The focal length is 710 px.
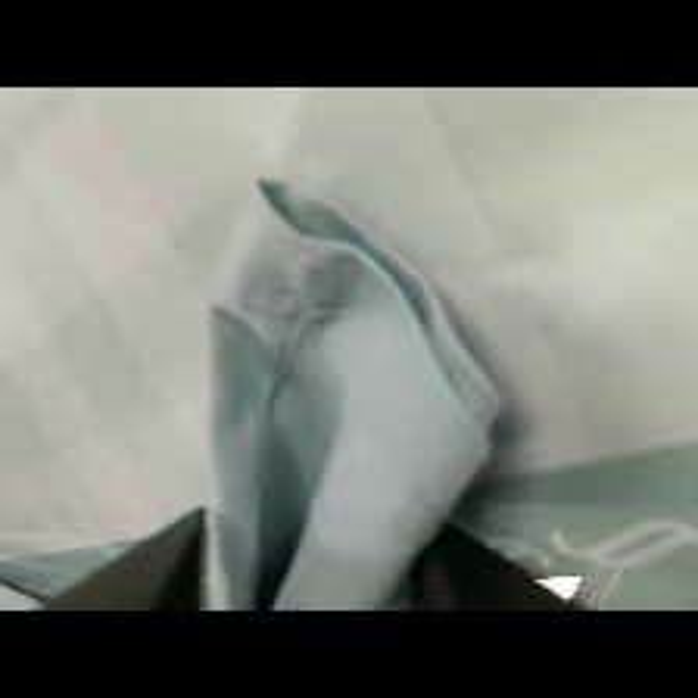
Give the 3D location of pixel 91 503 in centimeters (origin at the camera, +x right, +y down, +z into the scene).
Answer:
(-8.2, 4.5, 27.9)

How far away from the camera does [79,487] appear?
0.278 meters

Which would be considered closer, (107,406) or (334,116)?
(334,116)

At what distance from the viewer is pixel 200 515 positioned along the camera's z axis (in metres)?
0.190

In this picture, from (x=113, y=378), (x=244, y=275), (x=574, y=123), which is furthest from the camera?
(x=113, y=378)

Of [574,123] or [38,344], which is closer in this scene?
[574,123]

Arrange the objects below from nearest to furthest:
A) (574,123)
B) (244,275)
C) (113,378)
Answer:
(574,123) → (244,275) → (113,378)

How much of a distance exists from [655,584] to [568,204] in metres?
0.080

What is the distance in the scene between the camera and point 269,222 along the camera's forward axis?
6.01 inches

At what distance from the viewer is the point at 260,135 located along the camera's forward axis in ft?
0.490

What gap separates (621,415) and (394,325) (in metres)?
0.046

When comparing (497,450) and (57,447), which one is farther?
(57,447)

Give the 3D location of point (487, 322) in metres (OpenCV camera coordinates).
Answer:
(0.036, -0.013, 0.140)

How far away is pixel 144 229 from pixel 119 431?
8.2 cm

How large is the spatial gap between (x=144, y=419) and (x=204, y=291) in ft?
0.206

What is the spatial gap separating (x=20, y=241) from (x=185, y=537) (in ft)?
0.365

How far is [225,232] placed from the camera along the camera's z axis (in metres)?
0.168

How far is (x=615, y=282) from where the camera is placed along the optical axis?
4.78 inches

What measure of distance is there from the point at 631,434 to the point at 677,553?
0.027m

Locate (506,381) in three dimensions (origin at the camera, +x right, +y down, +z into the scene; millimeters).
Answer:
(41, -1, 144)

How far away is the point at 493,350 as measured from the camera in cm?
14.2

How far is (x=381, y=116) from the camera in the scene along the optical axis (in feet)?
0.431

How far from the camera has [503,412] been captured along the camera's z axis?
0.148 m
